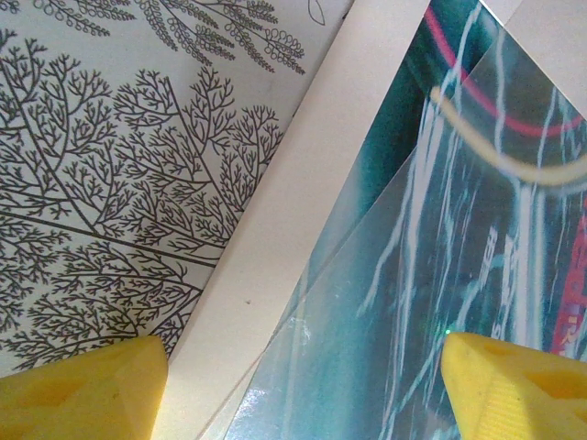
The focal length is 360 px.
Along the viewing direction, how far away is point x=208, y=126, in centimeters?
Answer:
Approximately 9.9 centimeters
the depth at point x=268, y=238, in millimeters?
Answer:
Approximately 106 millimeters
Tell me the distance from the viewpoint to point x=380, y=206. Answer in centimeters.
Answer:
Approximately 12.1 centimeters
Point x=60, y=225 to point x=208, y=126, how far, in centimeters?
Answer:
Approximately 4.5 centimeters
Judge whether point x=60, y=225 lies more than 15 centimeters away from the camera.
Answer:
No
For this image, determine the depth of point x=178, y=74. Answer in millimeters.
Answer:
Approximately 95 millimeters
